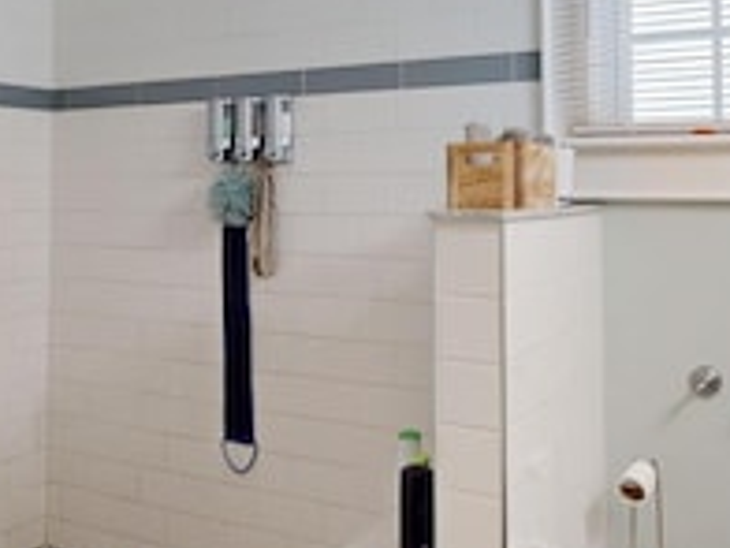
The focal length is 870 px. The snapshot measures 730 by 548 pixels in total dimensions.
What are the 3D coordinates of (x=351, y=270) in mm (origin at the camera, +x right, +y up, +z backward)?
(-33, 29, -2328)

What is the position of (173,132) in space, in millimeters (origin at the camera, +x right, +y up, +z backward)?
(-569, 438, -2550)

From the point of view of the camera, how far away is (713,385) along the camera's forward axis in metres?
1.92

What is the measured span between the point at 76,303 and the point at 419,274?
1183 mm

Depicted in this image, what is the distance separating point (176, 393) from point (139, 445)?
21 centimetres

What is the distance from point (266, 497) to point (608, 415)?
0.99 metres

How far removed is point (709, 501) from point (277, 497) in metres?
1.12

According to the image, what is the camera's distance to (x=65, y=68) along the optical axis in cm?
275

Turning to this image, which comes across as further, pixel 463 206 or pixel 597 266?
pixel 597 266

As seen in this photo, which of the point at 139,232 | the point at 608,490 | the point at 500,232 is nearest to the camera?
the point at 500,232

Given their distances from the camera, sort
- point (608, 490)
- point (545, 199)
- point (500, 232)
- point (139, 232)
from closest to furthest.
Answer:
point (500, 232) → point (545, 199) → point (608, 490) → point (139, 232)

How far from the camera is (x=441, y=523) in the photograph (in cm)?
158

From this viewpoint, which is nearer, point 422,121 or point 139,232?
point 422,121

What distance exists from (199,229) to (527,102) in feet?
3.42

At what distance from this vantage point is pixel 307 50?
2.32 meters

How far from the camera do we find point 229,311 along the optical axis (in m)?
2.46

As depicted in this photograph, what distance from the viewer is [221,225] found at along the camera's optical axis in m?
2.48

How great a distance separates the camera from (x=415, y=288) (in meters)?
2.25

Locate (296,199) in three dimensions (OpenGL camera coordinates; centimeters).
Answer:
(-19, 22, -238)

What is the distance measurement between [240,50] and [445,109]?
67 cm

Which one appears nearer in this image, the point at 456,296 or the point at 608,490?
the point at 456,296

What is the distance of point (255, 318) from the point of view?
8.12 ft

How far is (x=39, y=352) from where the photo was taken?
2818mm
